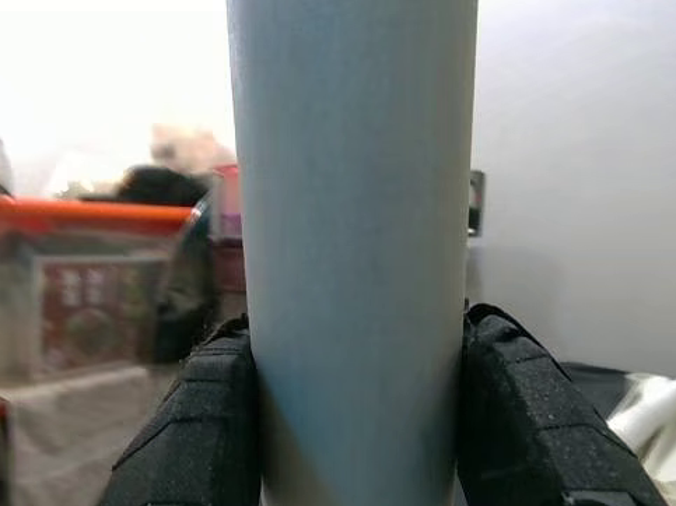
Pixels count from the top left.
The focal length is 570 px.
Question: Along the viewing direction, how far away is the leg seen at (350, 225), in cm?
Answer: 7.2

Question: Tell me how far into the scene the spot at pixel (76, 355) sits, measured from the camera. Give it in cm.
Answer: 89.3

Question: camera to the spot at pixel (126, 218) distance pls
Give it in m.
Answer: 0.947

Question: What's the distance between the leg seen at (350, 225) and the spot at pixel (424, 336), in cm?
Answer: 1.9

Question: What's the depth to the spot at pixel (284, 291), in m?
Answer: 0.077

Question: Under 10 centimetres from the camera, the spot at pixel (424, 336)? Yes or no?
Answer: yes

